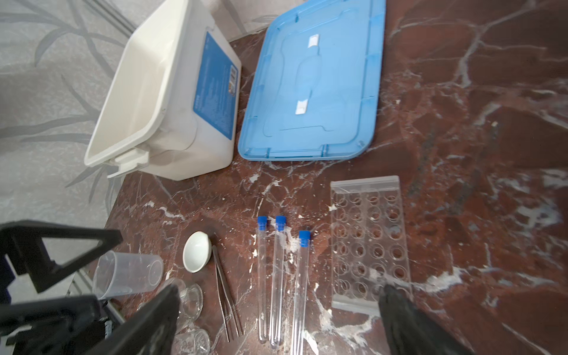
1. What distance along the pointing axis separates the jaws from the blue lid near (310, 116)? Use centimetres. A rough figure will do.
Approximately 29 centimetres.
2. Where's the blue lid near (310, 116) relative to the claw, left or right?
I'd say right.
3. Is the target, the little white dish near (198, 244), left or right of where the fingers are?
Left, judging by the image.
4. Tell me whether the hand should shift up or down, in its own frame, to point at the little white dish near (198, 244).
It's down in the gripper's frame.
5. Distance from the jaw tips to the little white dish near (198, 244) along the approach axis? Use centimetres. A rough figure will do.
22 centimetres from the fingertips.
